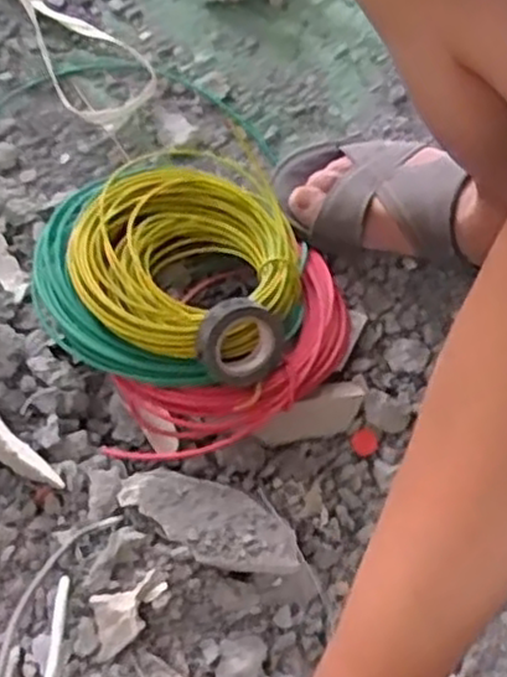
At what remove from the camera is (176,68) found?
77.3 centimetres

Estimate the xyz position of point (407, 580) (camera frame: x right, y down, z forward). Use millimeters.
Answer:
(60, 95, 320)

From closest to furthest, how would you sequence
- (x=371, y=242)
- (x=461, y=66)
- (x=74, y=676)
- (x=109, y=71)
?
(x=461, y=66) → (x=74, y=676) → (x=371, y=242) → (x=109, y=71)

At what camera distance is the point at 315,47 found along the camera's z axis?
77.9cm

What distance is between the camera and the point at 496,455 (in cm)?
30.9

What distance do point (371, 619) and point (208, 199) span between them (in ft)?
1.401

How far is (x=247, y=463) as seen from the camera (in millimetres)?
623

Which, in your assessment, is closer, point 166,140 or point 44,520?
point 44,520

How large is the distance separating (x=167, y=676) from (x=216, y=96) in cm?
49.6

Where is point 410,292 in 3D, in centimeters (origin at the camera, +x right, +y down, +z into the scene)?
(13.5, -3.9, 70.2)

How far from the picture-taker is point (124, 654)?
531 mm

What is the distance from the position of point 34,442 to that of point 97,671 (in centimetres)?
16.7

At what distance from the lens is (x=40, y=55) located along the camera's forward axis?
0.780 meters

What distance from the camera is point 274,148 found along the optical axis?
2.463 ft

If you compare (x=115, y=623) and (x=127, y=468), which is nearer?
(x=115, y=623)

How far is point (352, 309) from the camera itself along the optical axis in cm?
69.1

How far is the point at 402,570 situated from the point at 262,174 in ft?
1.563

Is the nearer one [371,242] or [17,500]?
[17,500]

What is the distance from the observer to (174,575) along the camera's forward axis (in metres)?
0.555

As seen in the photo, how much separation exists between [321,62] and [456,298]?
0.259 m

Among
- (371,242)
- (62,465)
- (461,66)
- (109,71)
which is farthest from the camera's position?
(109,71)

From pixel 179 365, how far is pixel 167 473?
0.077 metres

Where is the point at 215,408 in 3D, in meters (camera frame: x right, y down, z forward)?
(-0.027, 0.050, 0.594)
